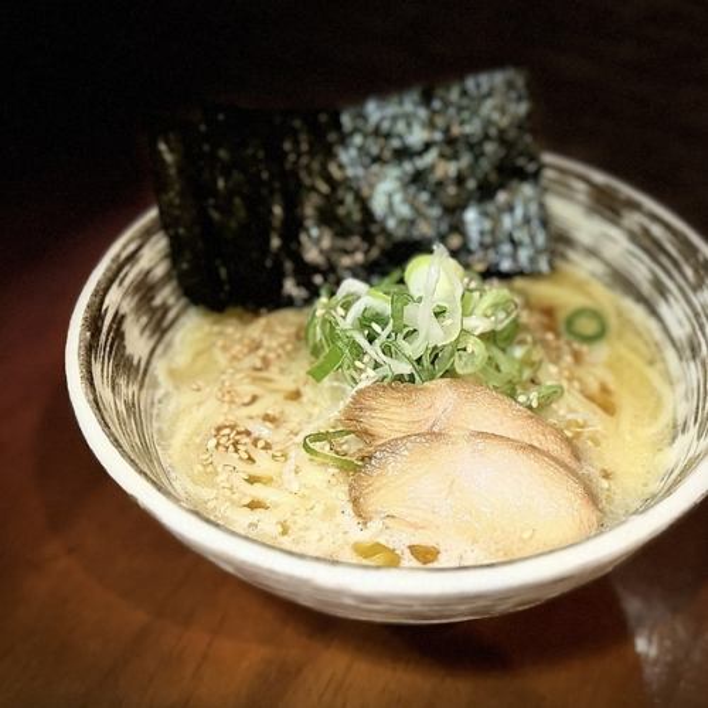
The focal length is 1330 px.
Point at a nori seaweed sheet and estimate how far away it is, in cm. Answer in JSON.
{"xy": [349, 189], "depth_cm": 45.5}
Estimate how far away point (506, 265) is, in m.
0.46
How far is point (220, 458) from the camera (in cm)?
39.1
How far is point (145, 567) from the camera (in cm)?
39.4
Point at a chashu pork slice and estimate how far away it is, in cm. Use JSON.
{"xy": [475, 494], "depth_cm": 34.9}
